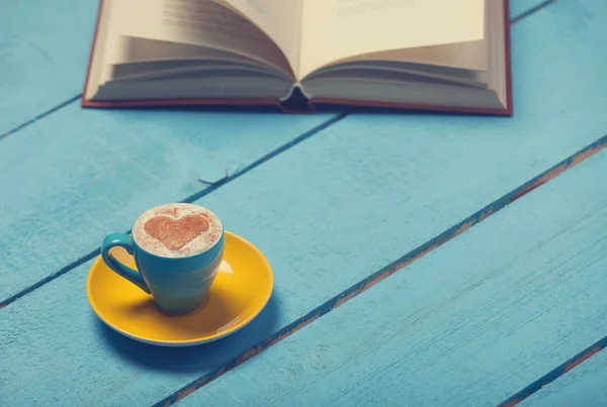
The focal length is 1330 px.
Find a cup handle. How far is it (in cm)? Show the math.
Location: (118, 265)
Edge pixels: (107, 235), (148, 293)
Size in the image = sqrt((148 - 107)^2 + (293 - 235)^2) = 71 px
Physical size ≈ 4.5 cm
Distance = focal length * physical size / size in the image = 1330 * 4.5 / 71 = 84.3 cm
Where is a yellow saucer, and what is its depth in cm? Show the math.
Location: (191, 327)
Edge pixels: (94, 309), (270, 289)
Size in the image = sqrt((270 - 94)^2 + (309 - 289)^2) = 177 px
Physical size ≈ 11.5 cm
Distance = focal length * physical size / size in the image = 1330 * 11.5 / 177 = 86.4 cm
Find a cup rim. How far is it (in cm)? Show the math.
Location: (179, 257)
Edge pixels: (131, 237), (225, 232)
Size in the image = sqrt((225 - 131)^2 + (237 - 232)^2) = 94 px
Physical size ≈ 5.8 cm
Distance = focal length * physical size / size in the image = 1330 * 5.8 / 94 = 82.1 cm
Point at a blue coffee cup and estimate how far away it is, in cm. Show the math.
Location: (167, 273)
Edge pixels: (101, 255), (210, 285)
Size in the image = sqrt((210 - 101)^2 + (285 - 255)^2) = 113 px
Physical size ≈ 7.1 cm
Distance = focal length * physical size / size in the image = 1330 * 7.1 / 113 = 83.6 cm
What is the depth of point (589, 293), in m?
0.904
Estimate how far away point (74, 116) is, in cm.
104.2
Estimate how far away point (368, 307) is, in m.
0.894
